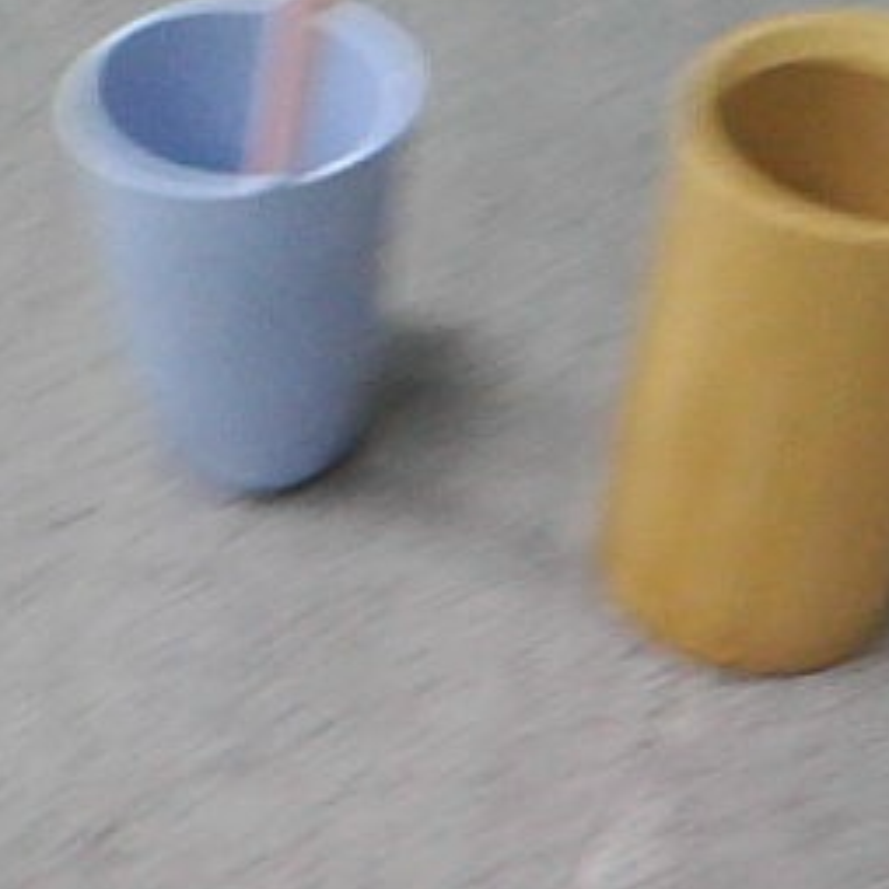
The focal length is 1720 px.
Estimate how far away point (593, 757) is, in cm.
41.0
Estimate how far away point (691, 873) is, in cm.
38.9
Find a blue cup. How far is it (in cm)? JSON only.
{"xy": [246, 274], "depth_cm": 39.1}
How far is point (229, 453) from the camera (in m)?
0.447
